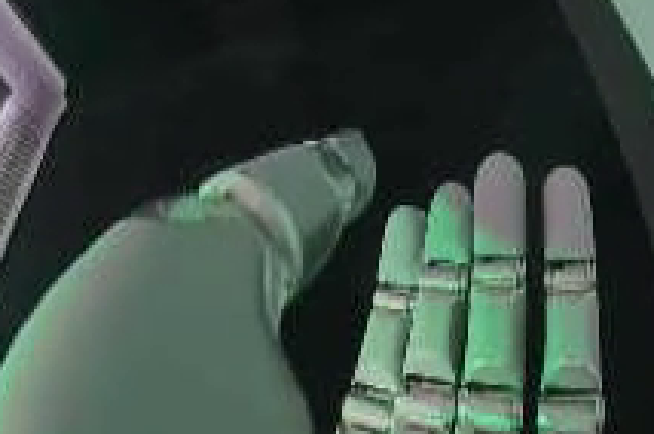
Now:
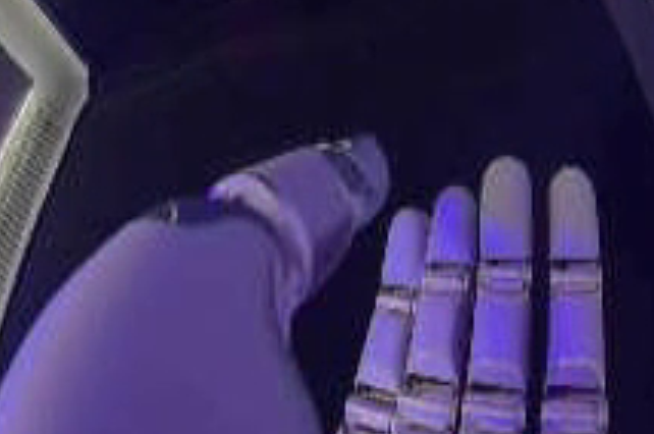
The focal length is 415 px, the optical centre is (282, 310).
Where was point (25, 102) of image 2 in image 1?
[4, 109]
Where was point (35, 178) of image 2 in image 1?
[11, 186]
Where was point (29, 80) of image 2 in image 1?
[7, 88]
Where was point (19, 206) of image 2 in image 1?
out of view
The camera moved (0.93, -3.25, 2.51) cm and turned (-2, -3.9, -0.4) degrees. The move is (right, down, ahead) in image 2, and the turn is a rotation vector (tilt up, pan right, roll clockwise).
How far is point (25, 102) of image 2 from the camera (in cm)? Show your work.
Same point in image 1: (4, 109)
Lens distortion: too large to triangulate
Depth by eye ≈ 140.7 cm
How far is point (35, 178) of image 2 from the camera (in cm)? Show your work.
Same point in image 1: (11, 186)
Lens distortion: too large to triangulate
Depth by eye ≈ 141.2 cm
